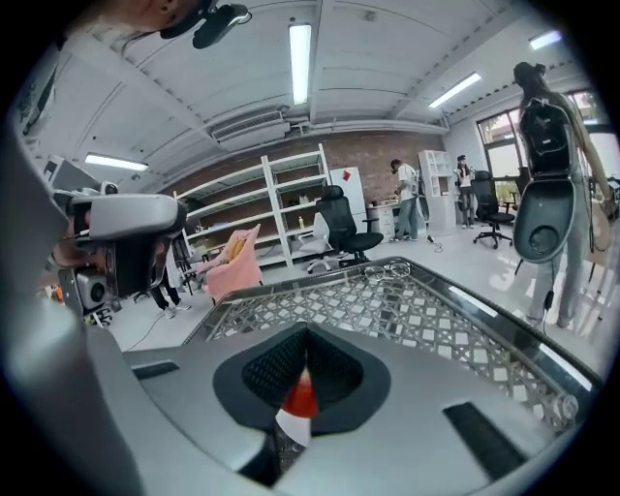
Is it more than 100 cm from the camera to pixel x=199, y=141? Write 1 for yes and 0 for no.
1

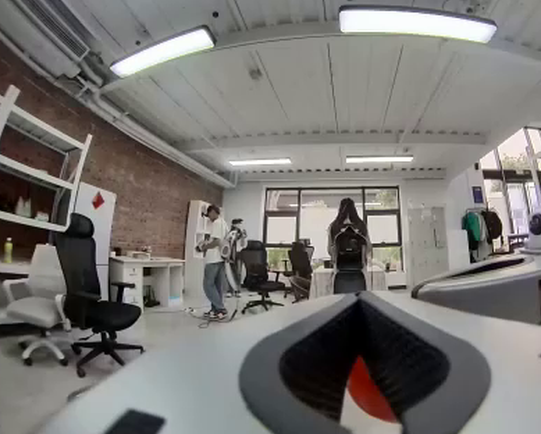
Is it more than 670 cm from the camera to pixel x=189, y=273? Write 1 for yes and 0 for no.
0

